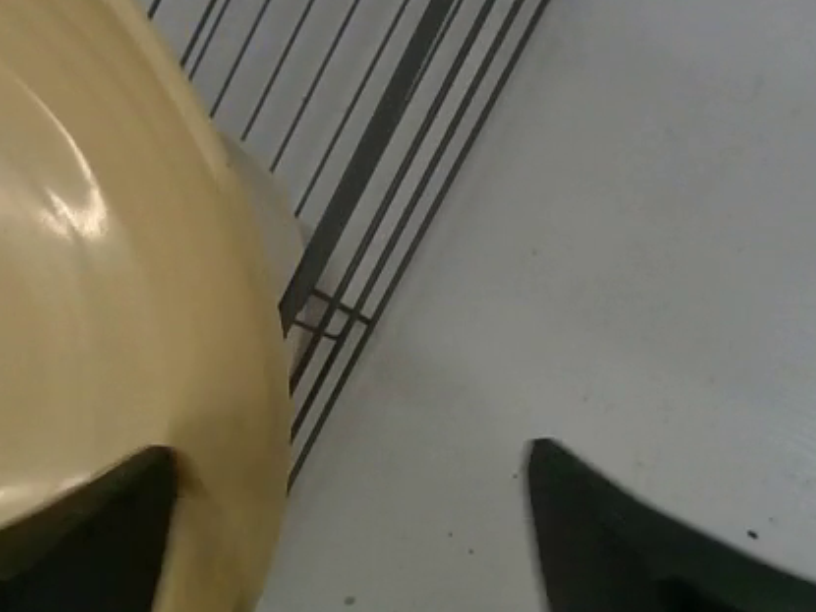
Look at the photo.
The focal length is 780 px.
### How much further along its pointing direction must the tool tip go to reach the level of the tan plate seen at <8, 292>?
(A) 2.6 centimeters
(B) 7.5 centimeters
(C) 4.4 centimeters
(A)

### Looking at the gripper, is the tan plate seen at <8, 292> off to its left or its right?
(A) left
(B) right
(A)

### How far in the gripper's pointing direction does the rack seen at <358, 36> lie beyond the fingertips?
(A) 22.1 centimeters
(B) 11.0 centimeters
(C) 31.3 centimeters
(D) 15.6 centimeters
(C)

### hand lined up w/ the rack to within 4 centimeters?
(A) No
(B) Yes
(A)

